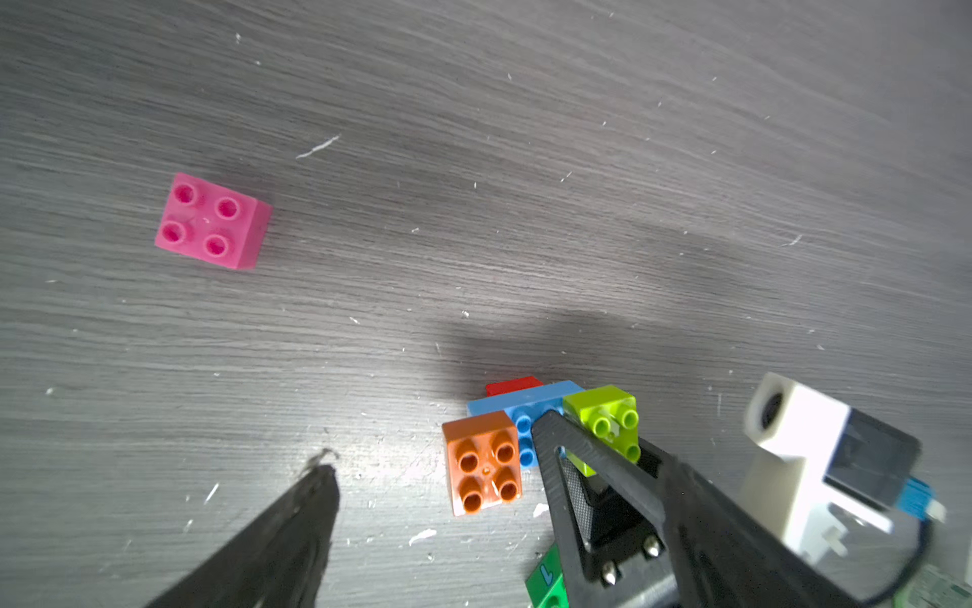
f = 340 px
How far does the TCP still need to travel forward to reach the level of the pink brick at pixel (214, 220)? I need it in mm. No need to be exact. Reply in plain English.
Something like 87 mm.
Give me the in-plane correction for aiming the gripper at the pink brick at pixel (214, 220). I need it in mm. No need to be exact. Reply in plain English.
Move 126 mm left and 46 mm up to align with the pink brick at pixel (214, 220).
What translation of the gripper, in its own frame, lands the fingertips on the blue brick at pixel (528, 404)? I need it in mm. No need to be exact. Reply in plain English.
The TCP reaches the blue brick at pixel (528, 404) after a tool-frame translation of 17 mm right, 39 mm down and 70 mm forward.
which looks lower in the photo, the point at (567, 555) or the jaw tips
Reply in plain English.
The point at (567, 555) is lower in the photo.
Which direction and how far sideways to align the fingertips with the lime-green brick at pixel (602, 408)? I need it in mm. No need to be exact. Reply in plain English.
Around 52 mm right.
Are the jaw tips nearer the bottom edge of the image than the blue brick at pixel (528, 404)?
Yes.
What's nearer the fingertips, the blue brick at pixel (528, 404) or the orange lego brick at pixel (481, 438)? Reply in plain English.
Pretty sure it's the orange lego brick.
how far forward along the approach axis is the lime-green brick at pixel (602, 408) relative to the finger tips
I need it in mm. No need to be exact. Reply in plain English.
Looks like 62 mm.
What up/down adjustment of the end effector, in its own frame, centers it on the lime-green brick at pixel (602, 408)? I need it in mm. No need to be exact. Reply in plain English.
The up/down move of the end effector in its own frame that lines it up with the lime-green brick at pixel (602, 408) is 34 mm down.
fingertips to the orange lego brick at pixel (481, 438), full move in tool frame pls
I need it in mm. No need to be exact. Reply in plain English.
Using the gripper's own axes, the move from the fingertips to the orange lego brick at pixel (481, 438) is 6 mm left, 37 mm down and 48 mm forward.
